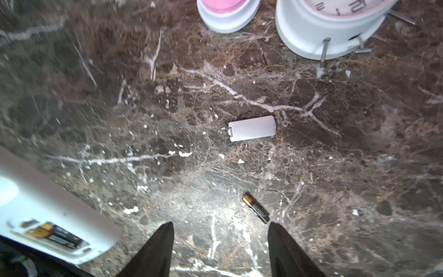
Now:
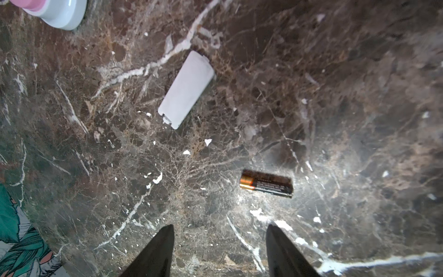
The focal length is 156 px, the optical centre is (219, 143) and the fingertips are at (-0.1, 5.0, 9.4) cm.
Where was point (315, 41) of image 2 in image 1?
[323, 164]
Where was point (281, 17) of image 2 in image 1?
[318, 143]
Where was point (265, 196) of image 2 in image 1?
[249, 214]
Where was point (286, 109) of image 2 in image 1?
[292, 180]
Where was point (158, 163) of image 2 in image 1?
[194, 145]
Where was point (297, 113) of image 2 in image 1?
[296, 186]
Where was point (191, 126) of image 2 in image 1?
[238, 146]
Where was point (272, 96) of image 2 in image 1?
[291, 169]
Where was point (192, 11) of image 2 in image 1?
[285, 100]
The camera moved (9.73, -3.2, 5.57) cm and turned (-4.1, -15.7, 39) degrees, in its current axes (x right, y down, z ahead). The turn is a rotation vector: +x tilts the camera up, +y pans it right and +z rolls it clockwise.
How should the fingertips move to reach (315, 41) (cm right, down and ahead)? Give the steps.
In image 1: (323, 164)
Lens distortion: small
Without the rotation = (323, 164) rotated by (4.1, 15.7, -39) degrees = (381, 51)
Shift in x = 381 - 315 = 66 px
Pixels from centre = 381 - 219 = 162 px
Depth = (focal length * move right - pixels from centre * move ahead) / shift = (156 * 9.73 - 162 * 5.57) / 66 = (1517.88 - 902.34) / 66 = 615.54 / 66 = 9.3 cm
Right of the camera: about 5.8 cm
Down from the camera: about -5.8 cm
From the fingertips = (right, down, depth) - fingertips = (5.8, -5.8, 9.3) - (-0.1, 5.0, 9.4) = (5.9, -10.8, -0.1) cm
Between the fingers? no
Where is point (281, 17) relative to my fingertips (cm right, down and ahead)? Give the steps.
In image 1: (318, 143)
Lens distortion: small
Without the rotation = (318, 143) rotated by (4.1, 15.7, -39) degrees = (357, 36)
Shift in x = 357 - 281 = 76 px
Pixels from centre = 357 - 219 = 138 px
Depth = (focal length * move right - pixels from centre * move ahead) / shift = (156 * 9.73 - 138 * 5.57) / 76 = (1517.88 - 768.66) / 76 = 749.22 / 76 = 9.9 cm
Right of the camera: about 4.0 cm
Down from the camera: about -7.5 cm
From the fingertips = (right, down, depth) - fingertips = (4.0, -7.5, 9.9) - (-0.1, 5.0, 9.4) = (4.1, -12.5, 0.5) cm
Between the fingers? no
